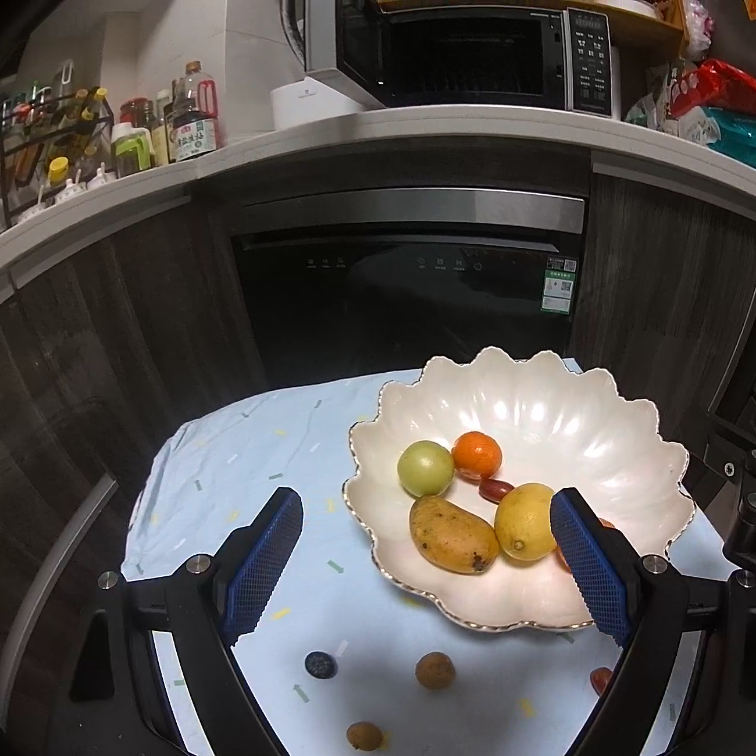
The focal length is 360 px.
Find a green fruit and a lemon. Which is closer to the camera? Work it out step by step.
Green fruit: pixel (425, 466), depth: about 27.9 cm
Lemon: pixel (522, 515), depth: about 22.7 cm
Depths: 22.7 < 27.9
Answer: lemon
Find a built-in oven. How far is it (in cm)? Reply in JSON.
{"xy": [364, 282], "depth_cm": 54.0}
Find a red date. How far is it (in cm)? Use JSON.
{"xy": [493, 489], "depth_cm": 29.1}
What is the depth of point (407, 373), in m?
0.463
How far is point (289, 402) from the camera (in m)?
0.417
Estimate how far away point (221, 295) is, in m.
0.595
